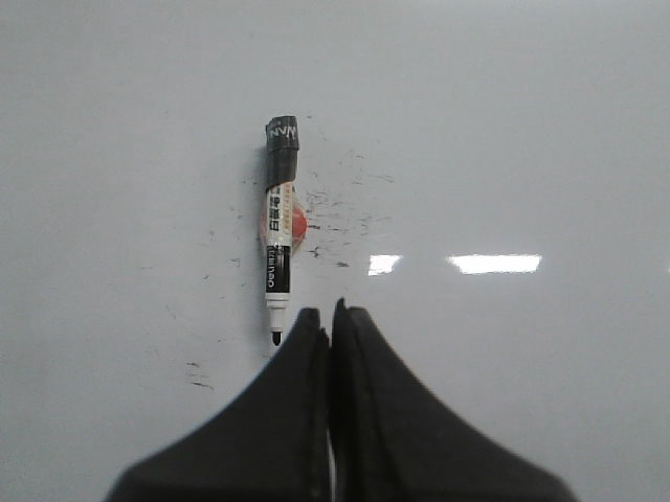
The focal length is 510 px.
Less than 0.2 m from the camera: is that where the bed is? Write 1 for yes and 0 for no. I'd need a view that shows the bed, and this one doesn't.
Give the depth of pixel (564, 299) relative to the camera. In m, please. around 0.331 m
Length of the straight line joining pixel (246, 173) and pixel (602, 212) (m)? around 0.235 m
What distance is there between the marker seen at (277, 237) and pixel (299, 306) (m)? around 0.052 m
